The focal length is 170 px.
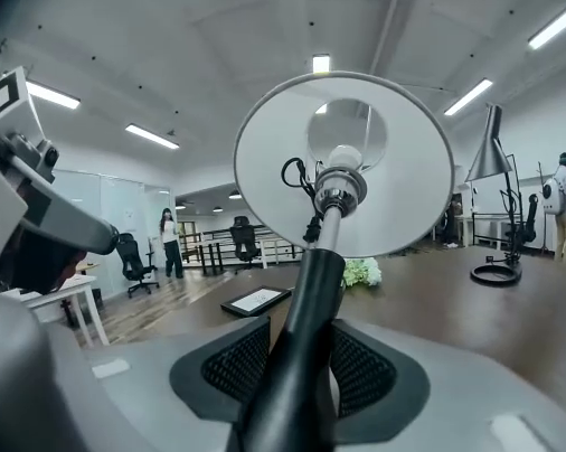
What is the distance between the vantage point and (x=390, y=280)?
396mm

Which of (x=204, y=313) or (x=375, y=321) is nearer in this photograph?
(x=375, y=321)

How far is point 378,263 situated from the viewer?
22.80 inches

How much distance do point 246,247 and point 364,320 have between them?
3.056 m

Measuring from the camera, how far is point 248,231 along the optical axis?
3182 mm

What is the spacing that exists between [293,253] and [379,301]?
3.810m

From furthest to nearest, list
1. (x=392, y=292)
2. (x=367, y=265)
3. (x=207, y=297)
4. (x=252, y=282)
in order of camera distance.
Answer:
(x=252, y=282) → (x=207, y=297) → (x=367, y=265) → (x=392, y=292)

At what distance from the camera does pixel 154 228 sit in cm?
403.0

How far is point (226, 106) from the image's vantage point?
10.013 ft

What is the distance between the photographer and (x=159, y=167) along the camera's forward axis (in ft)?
13.910

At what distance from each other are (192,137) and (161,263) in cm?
331.4

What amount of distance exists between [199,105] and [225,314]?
391.7 cm

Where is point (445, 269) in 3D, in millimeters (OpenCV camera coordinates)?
(506, 129, 377)

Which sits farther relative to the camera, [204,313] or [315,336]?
[204,313]

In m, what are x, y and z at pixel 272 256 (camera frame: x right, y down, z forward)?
(-0.242, 0.678, 3.706)

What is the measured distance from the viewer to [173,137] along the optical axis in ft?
11.526

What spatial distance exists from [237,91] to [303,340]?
12.457 feet

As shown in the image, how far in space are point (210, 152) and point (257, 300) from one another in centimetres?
479.4

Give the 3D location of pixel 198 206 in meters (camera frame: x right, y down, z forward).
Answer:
(-2.669, -0.633, 5.156)

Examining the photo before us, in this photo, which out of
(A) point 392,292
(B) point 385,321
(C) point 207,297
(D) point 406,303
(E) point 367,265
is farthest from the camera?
(C) point 207,297

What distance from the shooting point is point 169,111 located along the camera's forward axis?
9.072 feet

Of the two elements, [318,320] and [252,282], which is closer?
[318,320]

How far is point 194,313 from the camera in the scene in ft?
1.187
